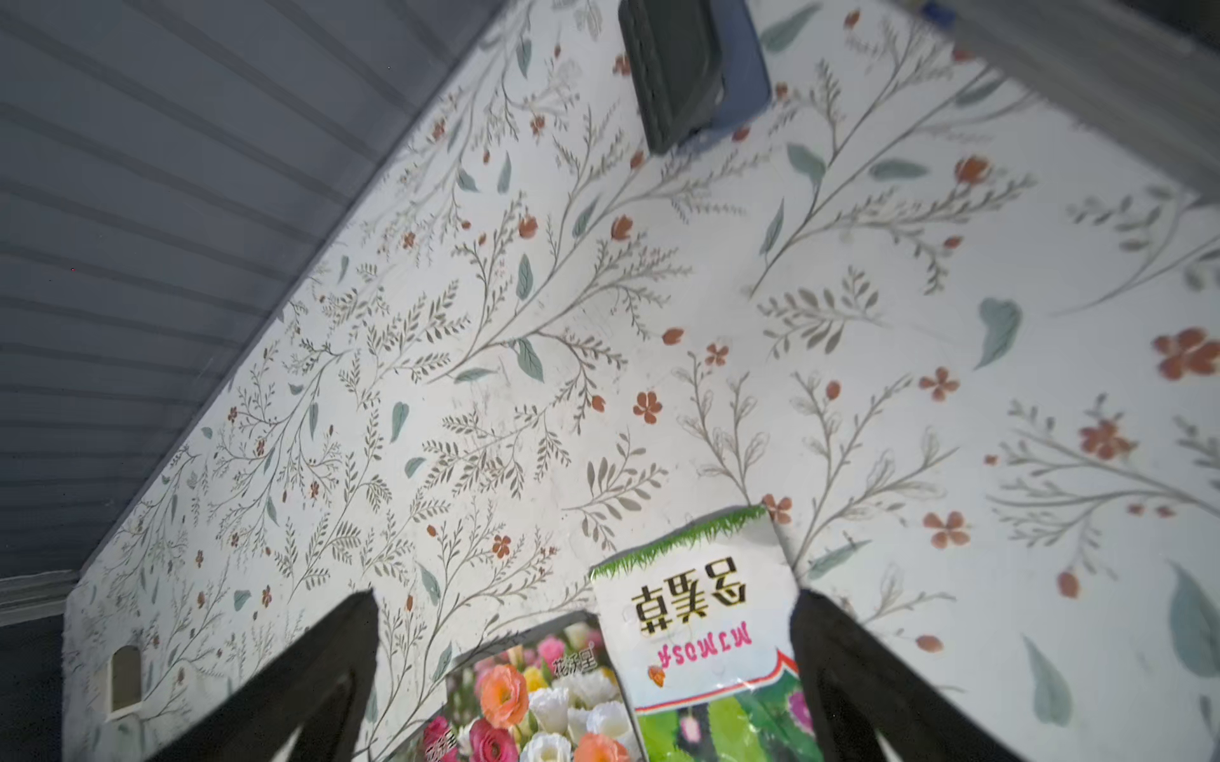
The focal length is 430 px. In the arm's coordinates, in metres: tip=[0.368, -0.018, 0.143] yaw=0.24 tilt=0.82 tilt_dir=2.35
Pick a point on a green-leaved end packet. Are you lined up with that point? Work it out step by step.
Green-leaved end packet: at (720, 659)
Where the gripper would land if lowered straight down: (722, 540)
Error right in the picture ≈ -0.004 m
Error up in the picture ≈ -0.051 m
Picture right, in the arm's axes = (cos(yaw), sin(yaw)) = (cos(0.24), sin(0.24)) = (0.971, 0.238)
Picture up, in the arm's axes = (-sin(yaw), cos(yaw)) = (-0.238, 0.971)
Move = error right * picture right + error up * picture up = -0.004 * (0.971, 0.238) + (-0.051) * (-0.238, 0.971) = (0.008, -0.050) m
Target = tip + move = (0.368, -0.018) + (0.008, -0.050) = (0.376, -0.068) m
Length of the move = sqrt(0.008^2 + (-0.050)^2) = 0.051 m
Lined up (within 0.02 m)? 0.051 >= 0.02, so no
